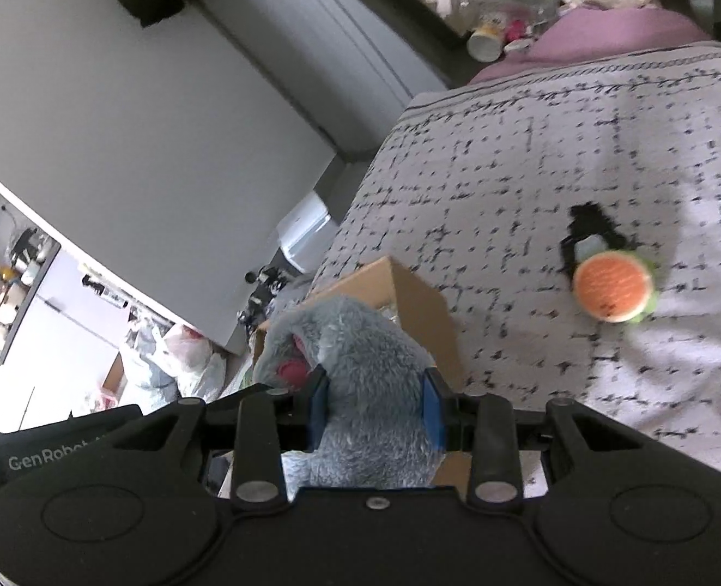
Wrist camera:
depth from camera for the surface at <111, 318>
2113mm.
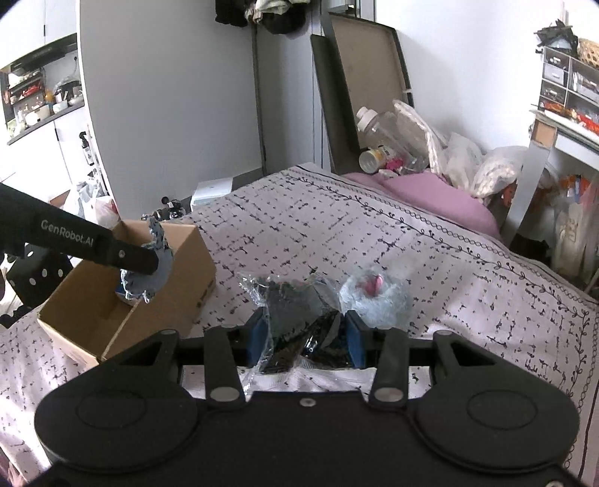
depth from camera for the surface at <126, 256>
143mm.
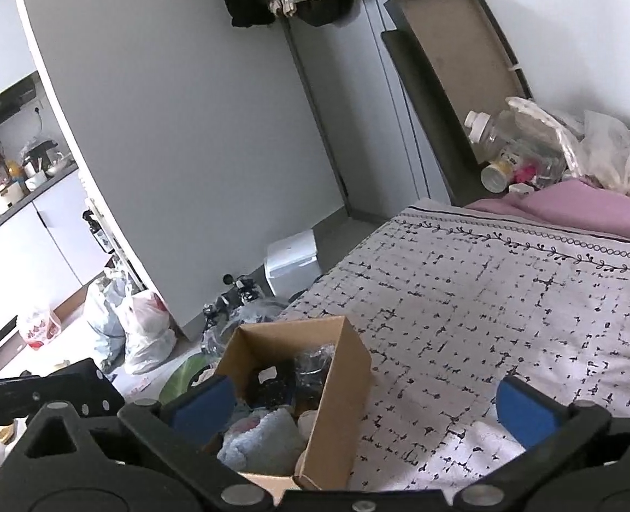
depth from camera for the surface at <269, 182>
1638mm.
